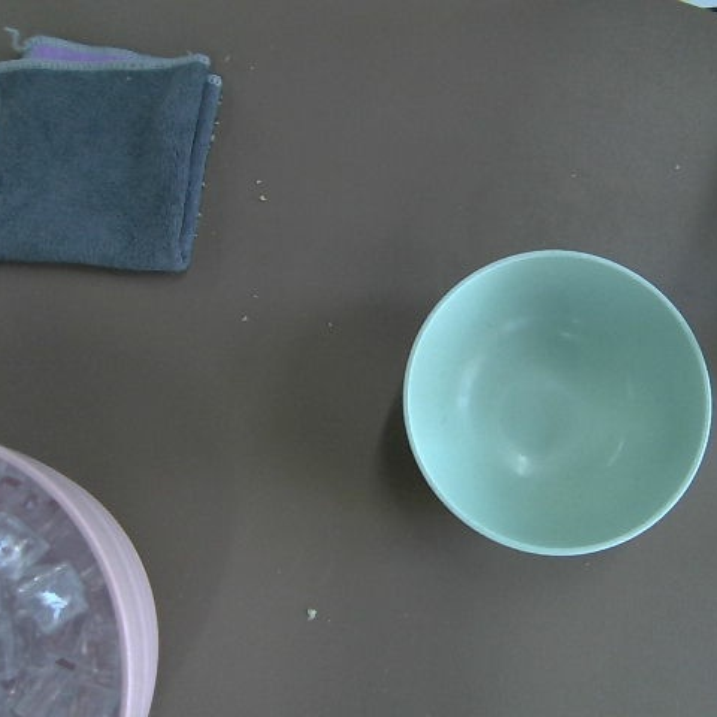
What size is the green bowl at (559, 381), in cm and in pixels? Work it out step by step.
Actual size: about 13.3 cm
Edges: (448, 293), (666, 511)
Size in pixels = sqrt((666 - 448)^2 + (511 - 293)^2) = 308 px
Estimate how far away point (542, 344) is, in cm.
35.0
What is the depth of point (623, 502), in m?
0.311
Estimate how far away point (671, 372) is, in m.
0.315
